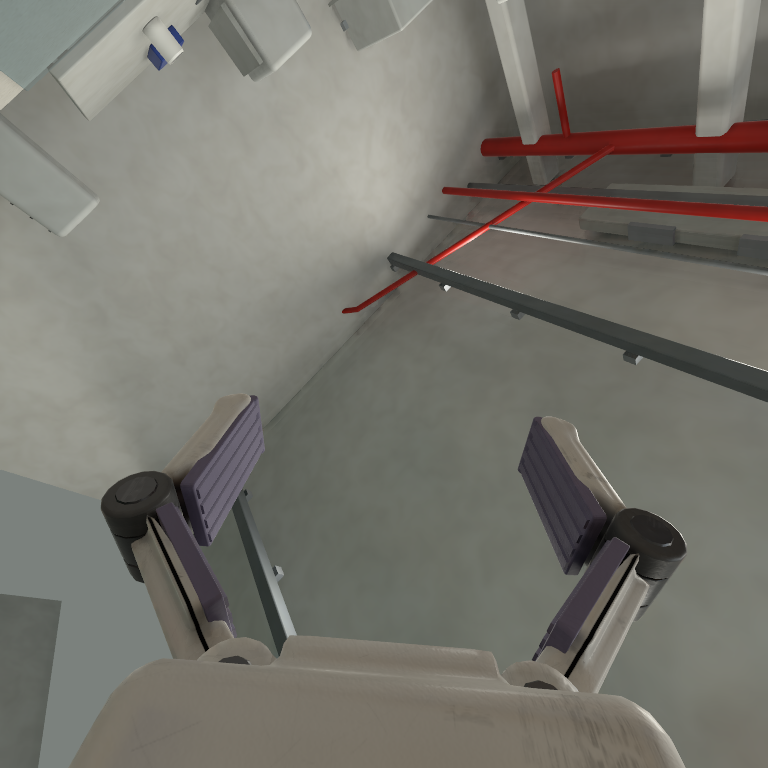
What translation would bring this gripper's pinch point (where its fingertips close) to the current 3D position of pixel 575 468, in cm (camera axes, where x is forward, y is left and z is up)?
(-3.1, -5.1, -0.6)

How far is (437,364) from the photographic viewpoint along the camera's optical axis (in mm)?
5298

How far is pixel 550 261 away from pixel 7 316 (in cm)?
685.7

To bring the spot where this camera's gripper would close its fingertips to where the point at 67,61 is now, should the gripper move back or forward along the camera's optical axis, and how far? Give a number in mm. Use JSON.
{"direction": "forward", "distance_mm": 1495}

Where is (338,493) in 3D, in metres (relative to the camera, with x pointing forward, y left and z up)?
(4.967, 0.616, -1.482)

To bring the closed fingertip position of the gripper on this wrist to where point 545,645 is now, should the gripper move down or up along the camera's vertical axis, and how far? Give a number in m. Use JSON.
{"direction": "down", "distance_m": 0.033}

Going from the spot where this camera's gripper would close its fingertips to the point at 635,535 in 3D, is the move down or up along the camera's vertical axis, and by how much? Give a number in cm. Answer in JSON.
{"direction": "down", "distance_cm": 1.7}

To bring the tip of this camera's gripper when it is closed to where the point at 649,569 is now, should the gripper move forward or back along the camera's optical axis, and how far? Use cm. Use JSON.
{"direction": "back", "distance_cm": 5.3}

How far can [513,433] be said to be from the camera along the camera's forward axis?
4.126 m

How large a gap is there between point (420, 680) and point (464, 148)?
764.5cm

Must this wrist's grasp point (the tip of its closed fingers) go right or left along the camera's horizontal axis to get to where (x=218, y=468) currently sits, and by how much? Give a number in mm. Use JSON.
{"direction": "left", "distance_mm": 50}

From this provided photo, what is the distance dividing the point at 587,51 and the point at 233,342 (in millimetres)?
6643

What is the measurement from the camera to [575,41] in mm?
5210

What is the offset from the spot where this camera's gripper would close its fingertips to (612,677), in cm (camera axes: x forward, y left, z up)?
(256.5, -167.9, -214.3)

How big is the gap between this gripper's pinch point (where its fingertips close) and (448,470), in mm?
4346

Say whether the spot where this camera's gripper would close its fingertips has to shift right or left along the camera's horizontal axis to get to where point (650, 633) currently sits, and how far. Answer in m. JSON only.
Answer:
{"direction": "right", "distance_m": 1.973}

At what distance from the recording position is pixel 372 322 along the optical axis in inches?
263.71

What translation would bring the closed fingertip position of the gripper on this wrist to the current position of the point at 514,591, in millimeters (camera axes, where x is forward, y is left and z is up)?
(3173, -1173, -1853)

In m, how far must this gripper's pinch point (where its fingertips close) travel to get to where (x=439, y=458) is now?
4.452

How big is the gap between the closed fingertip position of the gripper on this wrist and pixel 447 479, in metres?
4.311
